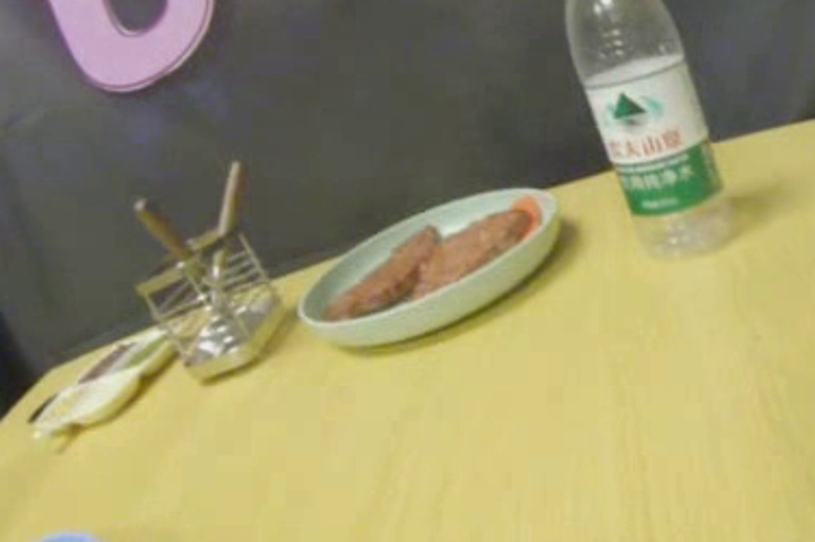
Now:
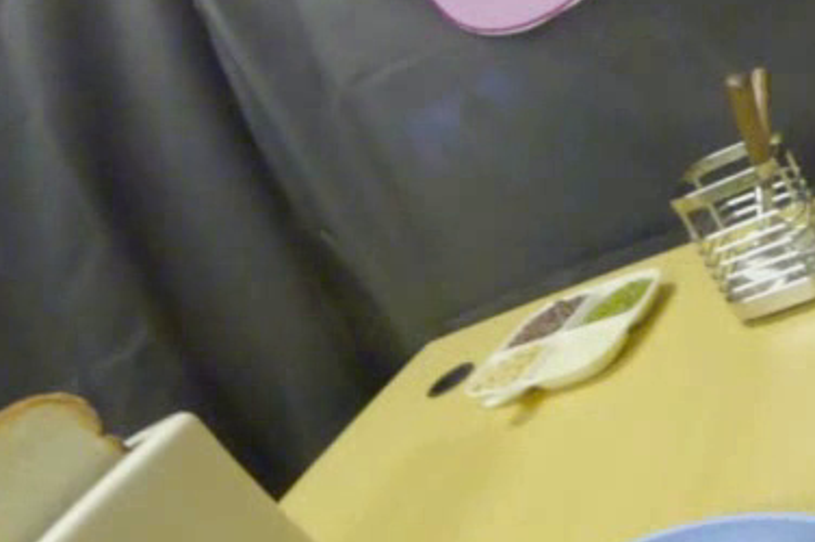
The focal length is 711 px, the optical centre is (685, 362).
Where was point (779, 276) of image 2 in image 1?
[217, 346]
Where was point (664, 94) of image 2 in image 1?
[226, 154]
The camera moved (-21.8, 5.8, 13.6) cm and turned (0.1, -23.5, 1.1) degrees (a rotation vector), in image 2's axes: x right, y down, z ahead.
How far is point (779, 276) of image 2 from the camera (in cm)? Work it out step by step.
In image 1: (217, 346)
Lens distortion: too large to triangulate
Estimated depth ≈ 46.2 cm
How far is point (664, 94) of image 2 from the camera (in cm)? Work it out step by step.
In image 1: (226, 154)
Lens distortion: too large to triangulate
Estimated depth ≈ 74.4 cm
